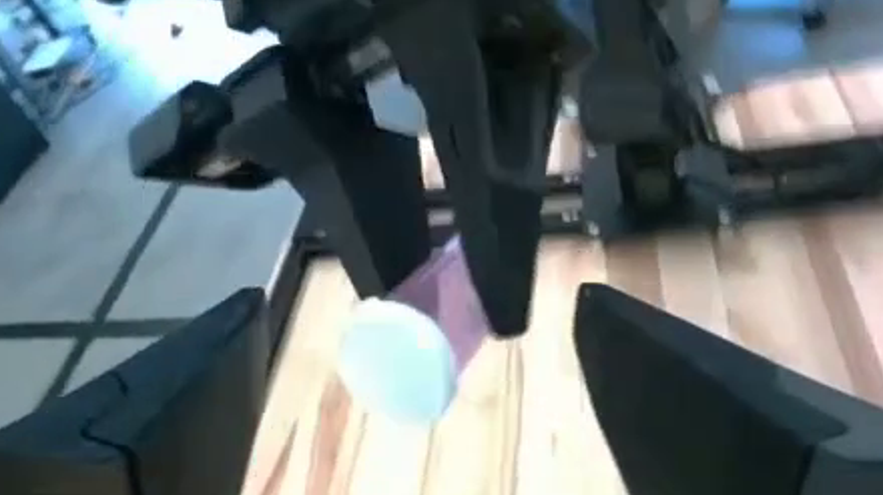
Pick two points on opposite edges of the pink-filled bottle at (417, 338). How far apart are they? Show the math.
True span ~ 2.3 cm
Edge pixels: (388, 295), (454, 391)
Span in pixels = sqrt((454 - 388)**2 + (391 - 295)**2) = 116 px
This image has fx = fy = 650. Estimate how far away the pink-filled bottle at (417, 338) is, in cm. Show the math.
Distance = focal length * true span / span in pixels = 650 * 2.3 / 116 = 12.9 cm
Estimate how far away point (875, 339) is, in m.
0.45
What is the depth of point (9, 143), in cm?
326.9
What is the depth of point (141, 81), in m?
3.59
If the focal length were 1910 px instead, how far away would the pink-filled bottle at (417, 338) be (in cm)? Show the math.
Distance = focal length * true span / span in pixels = 1910 * 2.3 / 116 = 37.9 cm
